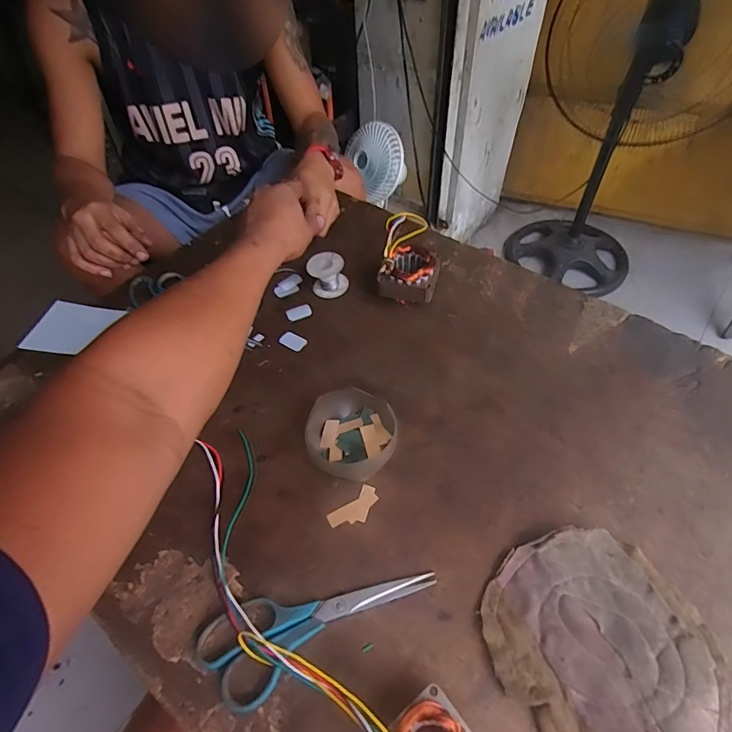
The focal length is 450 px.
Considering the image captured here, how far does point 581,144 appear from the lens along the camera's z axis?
1731 mm

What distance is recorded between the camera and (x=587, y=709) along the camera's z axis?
13.00 inches

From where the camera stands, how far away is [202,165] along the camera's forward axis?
0.919 m

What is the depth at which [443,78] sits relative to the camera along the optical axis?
1.214 metres

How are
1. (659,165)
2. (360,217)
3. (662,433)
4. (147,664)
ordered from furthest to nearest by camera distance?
(659,165) > (360,217) > (662,433) > (147,664)

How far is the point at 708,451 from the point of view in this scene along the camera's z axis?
1.534 ft

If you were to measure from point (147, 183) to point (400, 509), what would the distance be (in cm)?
91.4

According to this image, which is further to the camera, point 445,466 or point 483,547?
point 445,466

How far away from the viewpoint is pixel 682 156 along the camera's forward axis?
156.9cm

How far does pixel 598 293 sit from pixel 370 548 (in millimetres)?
1419

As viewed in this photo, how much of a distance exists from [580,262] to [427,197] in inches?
23.27

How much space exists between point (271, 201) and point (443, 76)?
0.971 metres

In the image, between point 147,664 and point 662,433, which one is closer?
point 147,664

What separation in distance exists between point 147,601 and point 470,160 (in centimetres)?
147.3

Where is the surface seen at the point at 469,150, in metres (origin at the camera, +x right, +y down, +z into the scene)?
(0.322, -0.669, 1.406)

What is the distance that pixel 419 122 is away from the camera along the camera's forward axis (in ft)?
4.511

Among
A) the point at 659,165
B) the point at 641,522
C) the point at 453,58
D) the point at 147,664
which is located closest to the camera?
the point at 147,664

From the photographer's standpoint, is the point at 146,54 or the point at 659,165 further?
the point at 659,165

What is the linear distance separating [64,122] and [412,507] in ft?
2.804

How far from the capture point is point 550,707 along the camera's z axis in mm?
328

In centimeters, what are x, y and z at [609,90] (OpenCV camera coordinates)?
(65.0, -73.3, 120.4)

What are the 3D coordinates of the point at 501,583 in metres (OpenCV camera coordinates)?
(0.120, 0.193, 0.389)

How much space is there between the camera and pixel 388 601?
0.387 m
